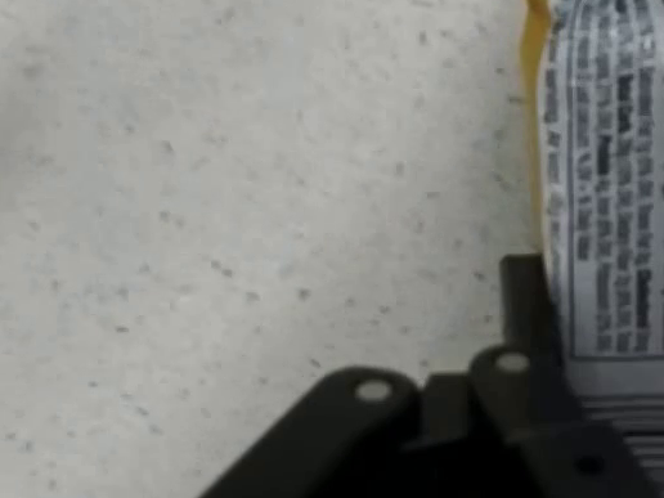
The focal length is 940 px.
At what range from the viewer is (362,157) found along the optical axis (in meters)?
0.20

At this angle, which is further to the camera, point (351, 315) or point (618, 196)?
point (351, 315)

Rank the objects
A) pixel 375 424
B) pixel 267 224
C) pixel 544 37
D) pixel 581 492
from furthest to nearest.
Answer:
pixel 267 224 → pixel 544 37 → pixel 375 424 → pixel 581 492

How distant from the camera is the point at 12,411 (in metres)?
0.24

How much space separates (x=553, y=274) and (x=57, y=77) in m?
0.12

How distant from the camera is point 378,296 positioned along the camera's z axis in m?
0.22

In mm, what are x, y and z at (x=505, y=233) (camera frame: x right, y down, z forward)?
(39, -3, 207)

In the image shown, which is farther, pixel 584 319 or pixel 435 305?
pixel 435 305

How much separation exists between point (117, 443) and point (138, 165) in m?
0.07

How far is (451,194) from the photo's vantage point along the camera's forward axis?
0.674 ft

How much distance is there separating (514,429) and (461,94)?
0.10 metres

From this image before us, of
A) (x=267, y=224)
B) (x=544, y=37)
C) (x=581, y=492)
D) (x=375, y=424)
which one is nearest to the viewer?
(x=581, y=492)

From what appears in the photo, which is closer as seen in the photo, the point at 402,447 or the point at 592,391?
the point at 402,447

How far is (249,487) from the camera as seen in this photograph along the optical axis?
0.10 metres

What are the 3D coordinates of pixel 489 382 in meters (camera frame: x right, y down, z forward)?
(0.021, 0.018, 0.122)

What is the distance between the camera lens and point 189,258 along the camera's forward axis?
0.22 m

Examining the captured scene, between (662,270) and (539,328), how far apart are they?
2.1 centimetres

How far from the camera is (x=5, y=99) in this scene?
212 mm

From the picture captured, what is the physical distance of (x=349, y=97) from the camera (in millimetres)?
201

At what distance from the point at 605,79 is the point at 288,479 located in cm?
6.9

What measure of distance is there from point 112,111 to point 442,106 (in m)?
0.07

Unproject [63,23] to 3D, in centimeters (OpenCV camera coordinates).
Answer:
(-5.4, -4.7, 20.4)

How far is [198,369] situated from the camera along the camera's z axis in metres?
0.23
